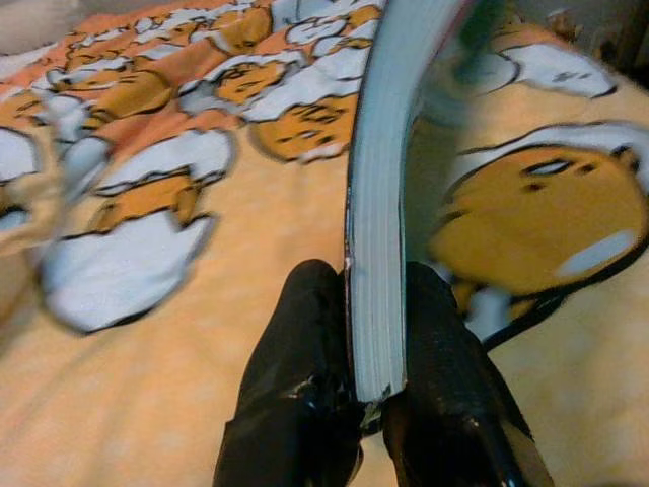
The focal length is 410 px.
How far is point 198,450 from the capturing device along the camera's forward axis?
0.20 metres

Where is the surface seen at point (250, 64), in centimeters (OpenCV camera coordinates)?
(-10.4, -25.8, 59.1)

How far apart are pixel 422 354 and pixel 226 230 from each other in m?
0.26

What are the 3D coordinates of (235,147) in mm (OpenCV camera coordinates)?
(-84, -91, 393)

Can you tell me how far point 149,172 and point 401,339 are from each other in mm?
378

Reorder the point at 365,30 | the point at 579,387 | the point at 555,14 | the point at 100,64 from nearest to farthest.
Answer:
the point at 579,387 < the point at 365,30 < the point at 100,64 < the point at 555,14

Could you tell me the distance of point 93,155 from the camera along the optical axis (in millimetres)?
433

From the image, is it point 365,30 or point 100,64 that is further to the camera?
point 100,64

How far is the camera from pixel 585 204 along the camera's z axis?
0.25 metres

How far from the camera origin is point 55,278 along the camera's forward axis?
30.0 centimetres

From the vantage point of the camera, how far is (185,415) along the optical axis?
0.21 m

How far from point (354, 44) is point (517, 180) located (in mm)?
367

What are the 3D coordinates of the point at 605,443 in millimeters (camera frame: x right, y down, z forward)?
(120, 85, 173)

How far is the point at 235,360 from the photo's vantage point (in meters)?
0.23

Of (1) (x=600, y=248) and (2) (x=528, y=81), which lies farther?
(2) (x=528, y=81)

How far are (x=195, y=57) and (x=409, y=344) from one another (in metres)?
0.65

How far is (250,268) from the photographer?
0.885 ft

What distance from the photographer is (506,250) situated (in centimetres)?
23.9

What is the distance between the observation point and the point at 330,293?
71mm

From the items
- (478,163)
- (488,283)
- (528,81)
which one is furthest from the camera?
(528,81)

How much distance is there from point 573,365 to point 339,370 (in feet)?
0.59

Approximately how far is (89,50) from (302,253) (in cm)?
85.7

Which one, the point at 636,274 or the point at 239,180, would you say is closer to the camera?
the point at 636,274
